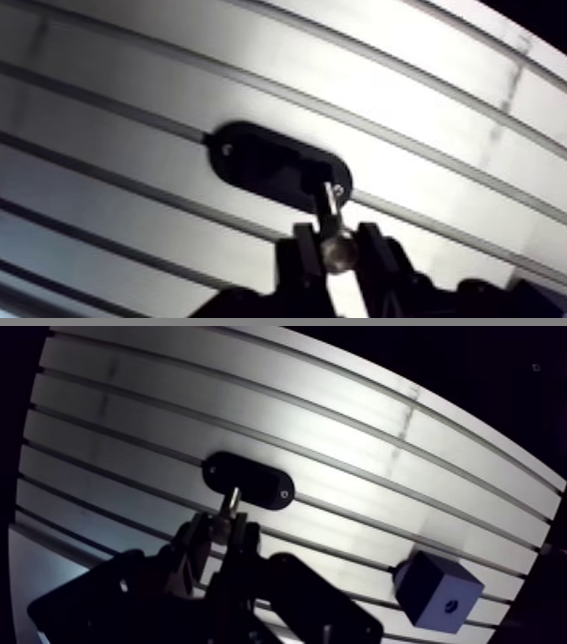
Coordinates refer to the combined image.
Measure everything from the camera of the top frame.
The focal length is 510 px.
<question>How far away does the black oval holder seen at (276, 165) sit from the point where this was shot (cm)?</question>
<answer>Approximately 34.9 cm.</answer>
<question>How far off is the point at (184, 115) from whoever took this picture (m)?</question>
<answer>Approximately 0.348 m.</answer>
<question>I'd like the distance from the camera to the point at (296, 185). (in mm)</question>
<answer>Approximately 353 mm.</answer>
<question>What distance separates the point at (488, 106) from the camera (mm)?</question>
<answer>Approximately 374 mm.</answer>
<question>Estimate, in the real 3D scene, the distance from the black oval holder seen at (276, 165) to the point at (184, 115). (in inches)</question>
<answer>Approximately 2.8 in.</answer>
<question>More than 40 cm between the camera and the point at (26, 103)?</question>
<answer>No.</answer>
